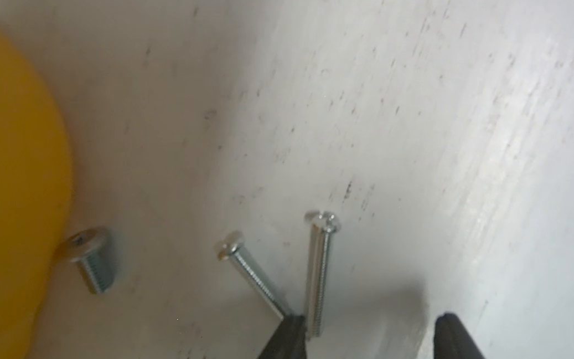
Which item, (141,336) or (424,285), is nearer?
(424,285)

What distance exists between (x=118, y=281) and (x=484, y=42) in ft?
0.388

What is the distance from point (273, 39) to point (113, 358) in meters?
0.098

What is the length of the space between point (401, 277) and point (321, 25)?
69 millimetres

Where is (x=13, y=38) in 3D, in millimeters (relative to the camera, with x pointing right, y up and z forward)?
(-68, 35, 110)

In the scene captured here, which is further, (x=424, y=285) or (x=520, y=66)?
(x=424, y=285)

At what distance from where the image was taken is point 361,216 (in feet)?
0.340

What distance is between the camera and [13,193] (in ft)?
0.298

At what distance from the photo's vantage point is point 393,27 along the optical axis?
0.089 meters

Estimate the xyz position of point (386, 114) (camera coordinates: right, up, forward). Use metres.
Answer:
(0.027, 0.016, 0.095)

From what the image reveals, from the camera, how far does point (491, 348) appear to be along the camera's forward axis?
105mm

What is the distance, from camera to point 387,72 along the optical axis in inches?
3.65

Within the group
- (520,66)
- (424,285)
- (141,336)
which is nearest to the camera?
(520,66)

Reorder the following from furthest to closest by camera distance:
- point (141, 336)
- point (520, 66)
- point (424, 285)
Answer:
1. point (141, 336)
2. point (424, 285)
3. point (520, 66)

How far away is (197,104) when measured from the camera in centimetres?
10.6

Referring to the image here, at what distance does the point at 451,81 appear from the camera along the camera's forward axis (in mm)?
89

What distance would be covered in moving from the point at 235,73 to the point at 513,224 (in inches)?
3.36

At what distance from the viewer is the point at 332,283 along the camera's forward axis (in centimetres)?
11.0

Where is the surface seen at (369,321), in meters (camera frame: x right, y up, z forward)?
(0.025, -0.038, 0.111)

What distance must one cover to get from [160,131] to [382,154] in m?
0.060

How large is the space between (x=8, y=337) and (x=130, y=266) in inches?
1.03

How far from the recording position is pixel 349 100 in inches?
3.80
